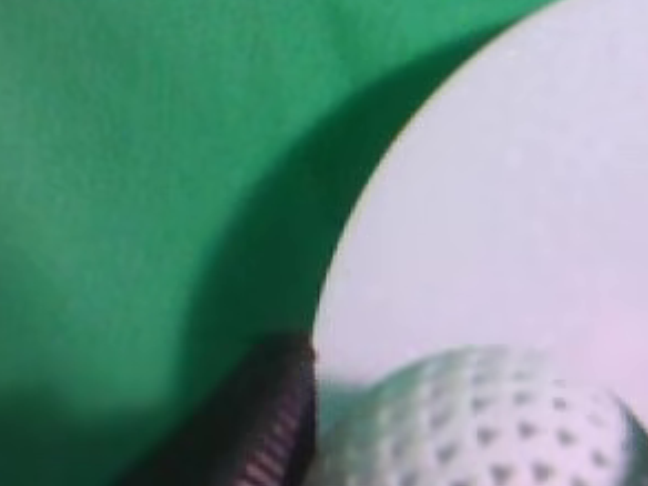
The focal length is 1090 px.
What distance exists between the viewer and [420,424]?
101 mm

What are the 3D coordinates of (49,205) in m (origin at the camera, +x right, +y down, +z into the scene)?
(-0.041, -0.006, 0.173)

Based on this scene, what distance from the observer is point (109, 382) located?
172mm

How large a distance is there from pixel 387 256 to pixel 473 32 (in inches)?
1.44

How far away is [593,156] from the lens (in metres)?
0.146

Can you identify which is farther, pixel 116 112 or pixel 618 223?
pixel 116 112

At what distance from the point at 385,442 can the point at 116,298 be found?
0.080m

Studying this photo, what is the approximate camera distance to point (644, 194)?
0.478 ft

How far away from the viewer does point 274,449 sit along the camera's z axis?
10.4 centimetres

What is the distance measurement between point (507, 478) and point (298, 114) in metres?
0.082

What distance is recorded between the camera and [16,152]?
17.4cm

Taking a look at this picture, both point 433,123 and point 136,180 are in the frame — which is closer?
point 433,123

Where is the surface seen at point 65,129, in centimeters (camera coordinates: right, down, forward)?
(-3.9, -1.7, 17.2)

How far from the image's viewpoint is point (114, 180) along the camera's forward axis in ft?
0.561

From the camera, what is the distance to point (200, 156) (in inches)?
6.62

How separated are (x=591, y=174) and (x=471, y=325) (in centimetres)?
2.7

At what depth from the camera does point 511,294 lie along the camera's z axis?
0.150 m

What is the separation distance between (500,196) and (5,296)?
0.077 metres

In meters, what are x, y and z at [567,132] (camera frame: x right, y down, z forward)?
(0.033, -0.015, 0.145)

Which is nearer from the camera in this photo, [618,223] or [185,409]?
[618,223]

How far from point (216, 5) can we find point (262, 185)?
28 mm
